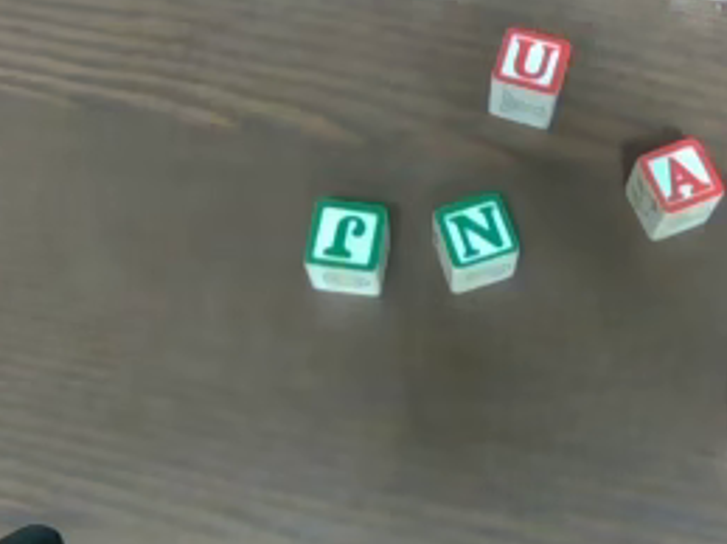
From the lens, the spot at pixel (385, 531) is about 365 mm away.
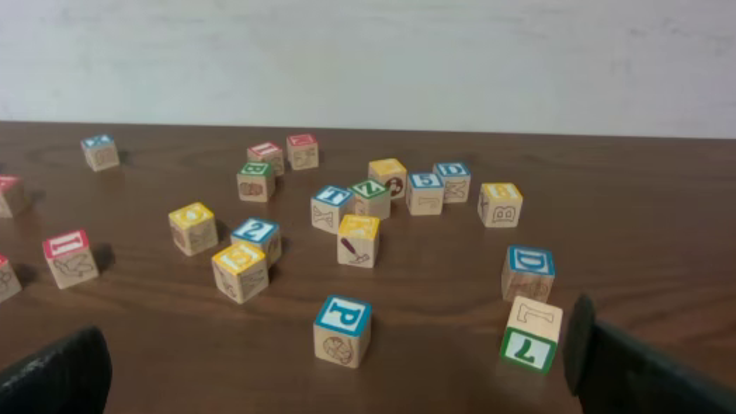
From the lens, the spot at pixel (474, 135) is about 608 mm away.
